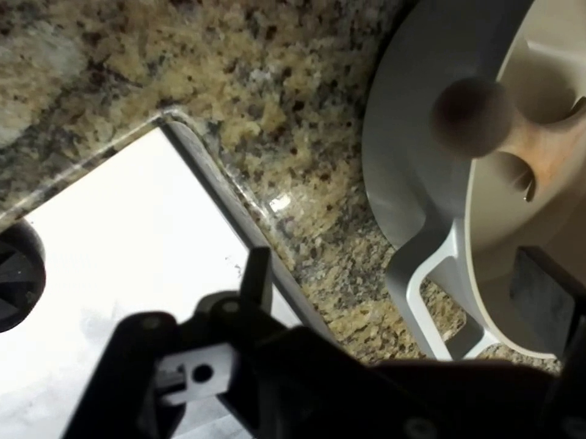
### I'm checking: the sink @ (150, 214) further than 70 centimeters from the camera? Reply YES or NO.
NO

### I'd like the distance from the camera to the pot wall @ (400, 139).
23.3 centimeters, roughly.

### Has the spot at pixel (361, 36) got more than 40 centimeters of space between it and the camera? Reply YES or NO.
NO

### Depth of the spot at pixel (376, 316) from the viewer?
Looks like 34.2 centimeters.

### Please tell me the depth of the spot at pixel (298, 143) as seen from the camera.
The depth is 26.8 centimeters.

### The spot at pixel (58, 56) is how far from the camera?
Estimated at 20.5 centimeters.

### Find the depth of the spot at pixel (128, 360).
About 9.6 centimeters from the camera.

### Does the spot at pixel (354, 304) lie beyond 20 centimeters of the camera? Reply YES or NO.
YES

